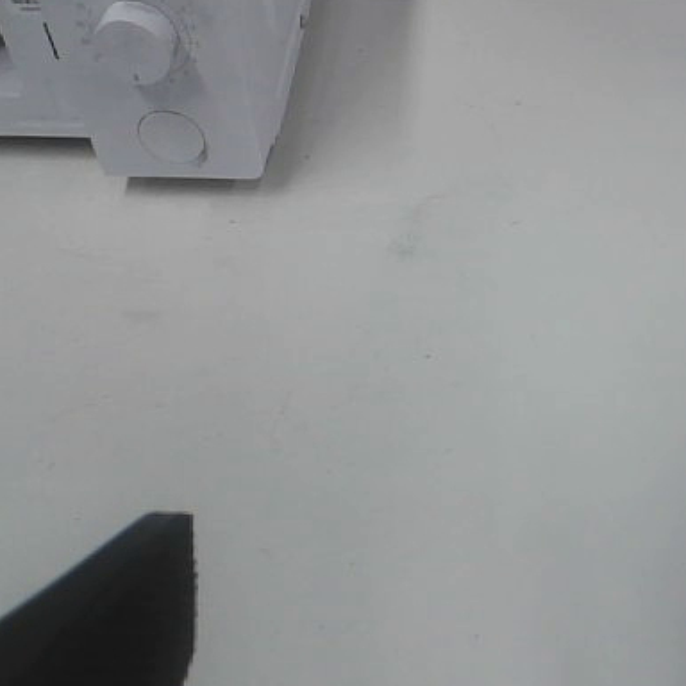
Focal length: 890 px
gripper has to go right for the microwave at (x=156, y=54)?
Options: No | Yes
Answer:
No
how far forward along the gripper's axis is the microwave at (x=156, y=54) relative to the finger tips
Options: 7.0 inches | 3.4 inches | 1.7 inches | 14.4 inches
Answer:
14.4 inches
